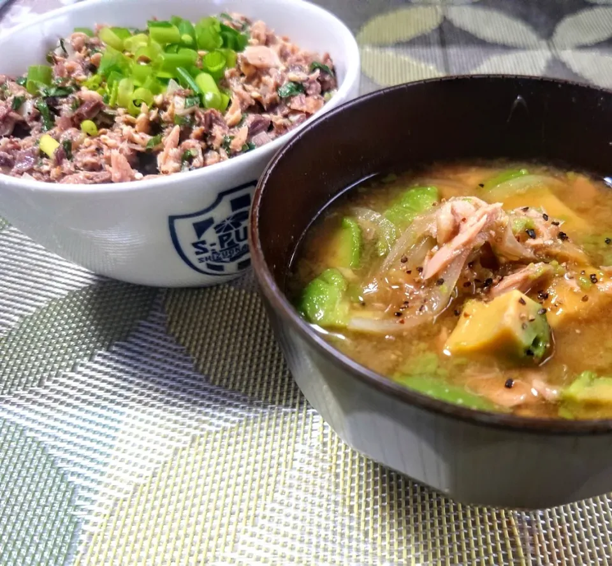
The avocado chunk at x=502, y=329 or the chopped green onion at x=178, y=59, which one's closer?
The avocado chunk is in front.
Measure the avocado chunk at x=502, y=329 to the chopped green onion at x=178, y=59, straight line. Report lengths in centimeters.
approx 14 centimeters
